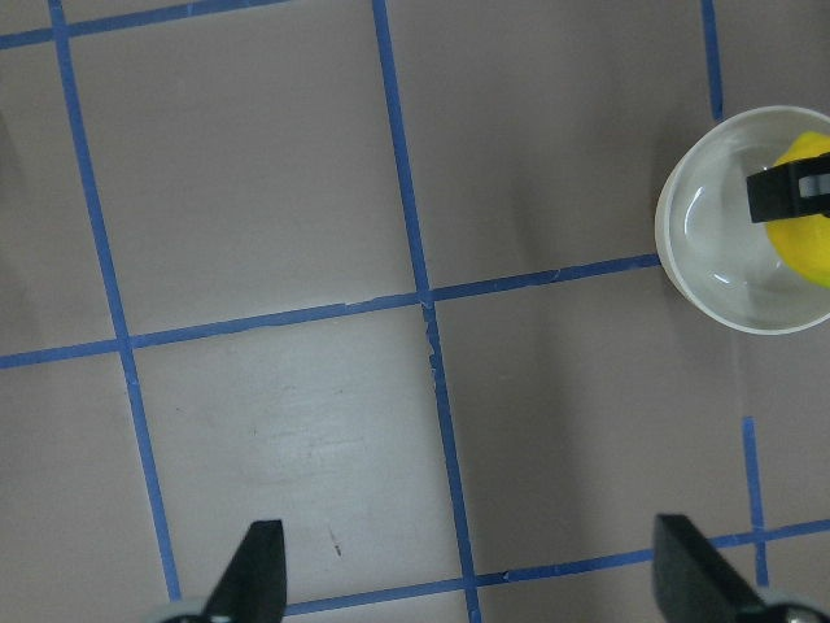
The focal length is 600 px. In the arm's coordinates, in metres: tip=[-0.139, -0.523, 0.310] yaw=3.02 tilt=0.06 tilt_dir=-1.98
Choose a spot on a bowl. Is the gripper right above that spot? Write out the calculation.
Bowl: pixel (719, 258)
Where the gripper would land: (431, 363)
Offset right in the image ~ 0.222 m
Offset up in the image ~ 0.077 m
Image right, in the arm's axes = (cos(yaw), sin(yaw)) = (cos(3.02), sin(3.02)) = (-0.993, 0.121)
Image up, in the arm's axes = (-sin(yaw), cos(yaw)) = (-0.121, -0.993)
Move = offset right * image right + offset up * image up = 0.222 * (-0.993, 0.121) + 0.077 * (-0.121, -0.993) = (-0.230, -0.050) m
Goal = tip + move = (-0.139, -0.523) + (-0.230, -0.050) = (-0.369, -0.573) m
Distance to move = sqrt((-0.230)**2 + (-0.050)**2) = 0.235 m
Lined up (within 0.02 m)? 0.235 >= 0.02, so no
